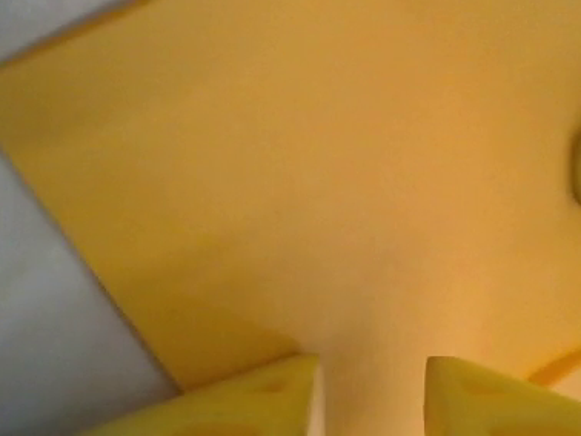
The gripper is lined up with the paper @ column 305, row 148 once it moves 10mm left and 37mm up.
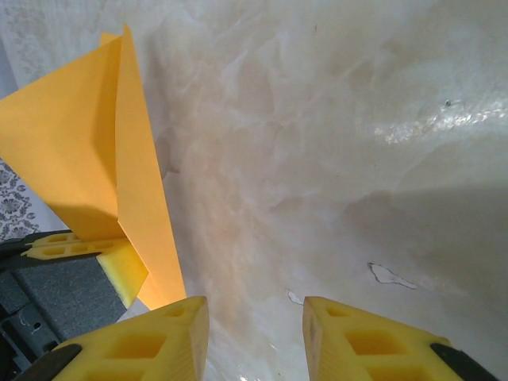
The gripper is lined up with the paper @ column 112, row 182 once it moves 74mm left and 7mm up.
